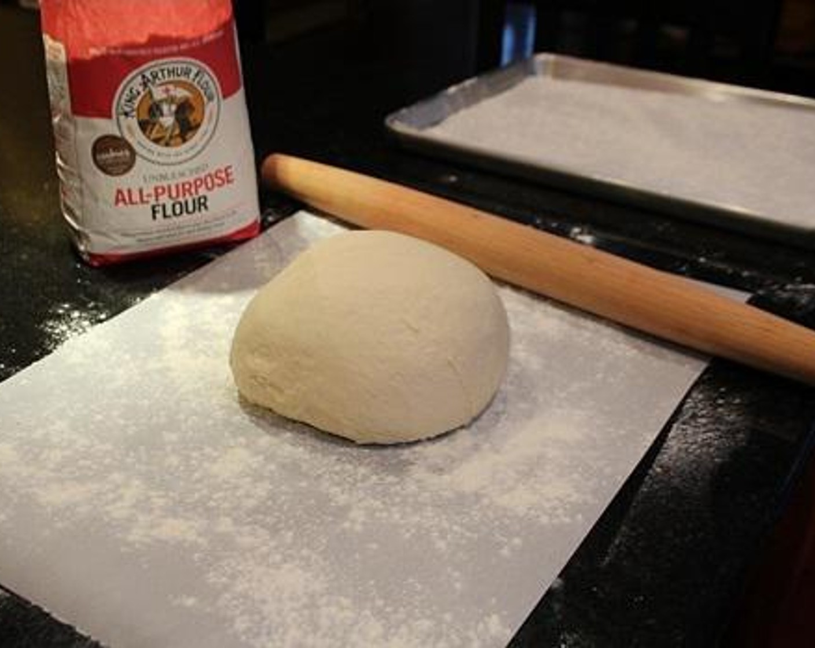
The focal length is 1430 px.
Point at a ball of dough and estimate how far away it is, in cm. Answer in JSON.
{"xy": [375, 338], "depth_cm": 86.5}
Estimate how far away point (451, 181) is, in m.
1.183
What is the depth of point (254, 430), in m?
0.883
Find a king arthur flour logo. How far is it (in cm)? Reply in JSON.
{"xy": [169, 109], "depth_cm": 99.6}
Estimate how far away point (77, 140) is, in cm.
99.2
